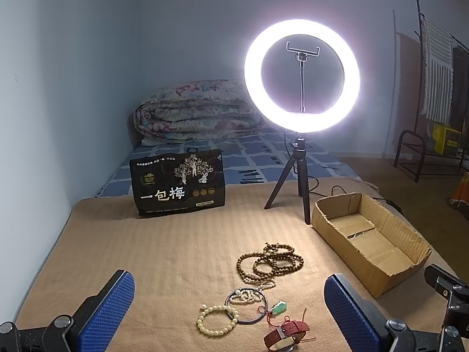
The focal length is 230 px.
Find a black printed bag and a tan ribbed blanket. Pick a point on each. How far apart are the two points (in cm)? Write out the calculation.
Black printed bag: pixel (178, 183), depth ≈ 56.5 cm
Tan ribbed blanket: pixel (166, 256), depth ≈ 45.8 cm
Gap in the image plane ≈ 16.1 cm
Depth gap = 56.5 − 45.8 = 10.7 cm
Total distance = √(gap in the image plane² + depth gap²) = √(16.1² + 10.7²) = 19.3 cm
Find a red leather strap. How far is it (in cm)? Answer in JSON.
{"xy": [286, 333], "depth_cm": 25.5}
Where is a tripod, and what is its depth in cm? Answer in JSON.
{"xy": [301, 154], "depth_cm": 51.3}
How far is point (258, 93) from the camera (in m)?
0.441
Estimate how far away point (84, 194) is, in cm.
67.9
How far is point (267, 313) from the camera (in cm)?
33.5
